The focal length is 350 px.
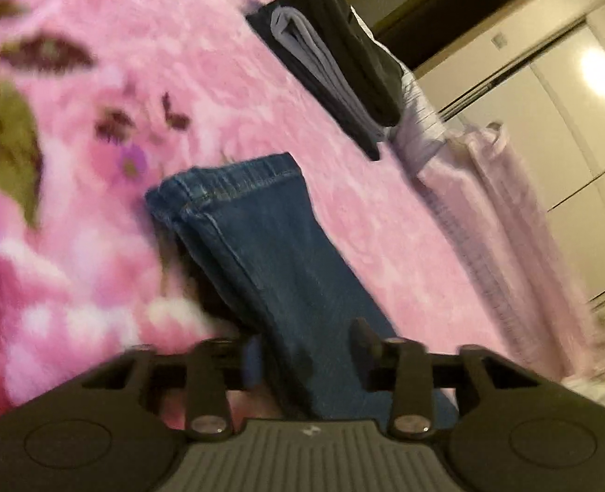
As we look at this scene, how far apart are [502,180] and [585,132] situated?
1.681 meters

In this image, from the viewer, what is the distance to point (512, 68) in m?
1.632

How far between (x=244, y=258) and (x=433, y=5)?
3488 millimetres

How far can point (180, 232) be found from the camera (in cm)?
13.0

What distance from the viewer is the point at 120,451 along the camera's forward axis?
4.9cm

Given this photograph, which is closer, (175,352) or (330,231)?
(175,352)

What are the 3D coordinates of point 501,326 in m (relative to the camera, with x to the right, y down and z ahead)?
(0.427, 0.175, 0.646)

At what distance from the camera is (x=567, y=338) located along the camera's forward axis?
67.0 cm

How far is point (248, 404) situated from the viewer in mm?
126

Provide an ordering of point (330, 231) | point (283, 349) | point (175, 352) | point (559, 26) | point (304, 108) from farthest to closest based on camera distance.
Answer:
point (559, 26)
point (304, 108)
point (330, 231)
point (283, 349)
point (175, 352)

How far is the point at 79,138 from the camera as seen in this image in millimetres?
123

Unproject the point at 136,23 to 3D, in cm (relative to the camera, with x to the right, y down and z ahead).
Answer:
(-12.7, -16.8, 20.2)

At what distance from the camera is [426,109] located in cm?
69.3

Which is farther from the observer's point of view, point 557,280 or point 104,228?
point 557,280

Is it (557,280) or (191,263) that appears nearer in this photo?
(191,263)

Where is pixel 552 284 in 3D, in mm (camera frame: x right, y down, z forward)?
(589, 93, 666)

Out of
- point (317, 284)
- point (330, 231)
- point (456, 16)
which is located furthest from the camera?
point (456, 16)

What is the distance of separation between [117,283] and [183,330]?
0.030 metres

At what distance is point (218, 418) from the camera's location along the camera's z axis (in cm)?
6.3

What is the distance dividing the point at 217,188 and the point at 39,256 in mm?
84

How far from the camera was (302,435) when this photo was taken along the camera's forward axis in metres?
0.058

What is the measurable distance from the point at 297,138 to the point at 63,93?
9.15 inches

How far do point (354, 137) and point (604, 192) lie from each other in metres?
2.156
